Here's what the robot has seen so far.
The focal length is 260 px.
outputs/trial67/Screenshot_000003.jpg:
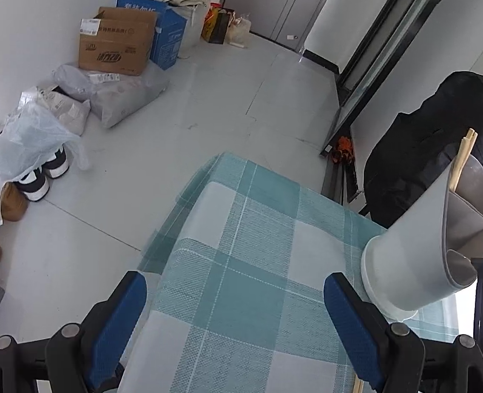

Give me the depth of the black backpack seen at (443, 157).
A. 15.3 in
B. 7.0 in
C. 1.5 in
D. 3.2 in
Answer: A. 15.3 in
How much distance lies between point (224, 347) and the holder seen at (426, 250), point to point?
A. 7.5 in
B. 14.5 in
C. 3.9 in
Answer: A. 7.5 in
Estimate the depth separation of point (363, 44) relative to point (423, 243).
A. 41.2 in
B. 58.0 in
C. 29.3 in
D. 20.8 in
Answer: B. 58.0 in
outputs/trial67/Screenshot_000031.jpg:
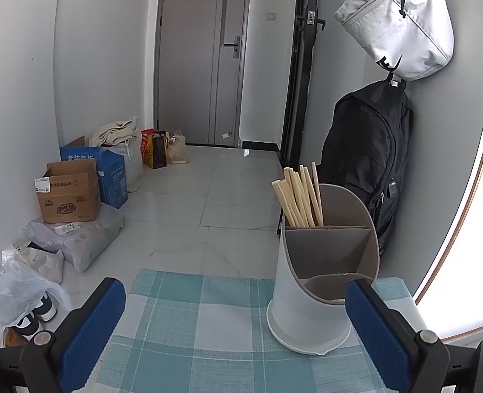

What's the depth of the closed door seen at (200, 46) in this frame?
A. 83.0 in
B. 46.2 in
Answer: A. 83.0 in
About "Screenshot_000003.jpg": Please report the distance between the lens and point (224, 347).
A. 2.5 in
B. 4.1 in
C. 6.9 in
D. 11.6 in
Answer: C. 6.9 in
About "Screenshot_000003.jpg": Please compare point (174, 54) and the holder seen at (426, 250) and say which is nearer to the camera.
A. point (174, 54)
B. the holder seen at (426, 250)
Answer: B. the holder seen at (426, 250)
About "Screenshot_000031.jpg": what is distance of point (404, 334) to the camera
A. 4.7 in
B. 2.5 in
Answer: B. 2.5 in
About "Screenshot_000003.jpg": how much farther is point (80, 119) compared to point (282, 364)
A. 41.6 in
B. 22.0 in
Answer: B. 22.0 in
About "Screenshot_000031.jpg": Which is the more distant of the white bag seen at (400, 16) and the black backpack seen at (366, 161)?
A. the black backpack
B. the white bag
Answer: A. the black backpack
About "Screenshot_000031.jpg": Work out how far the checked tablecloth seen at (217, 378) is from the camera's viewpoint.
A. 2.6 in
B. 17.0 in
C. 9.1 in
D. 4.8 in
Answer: C. 9.1 in
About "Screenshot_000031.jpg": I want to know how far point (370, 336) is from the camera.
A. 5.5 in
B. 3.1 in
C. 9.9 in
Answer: B. 3.1 in
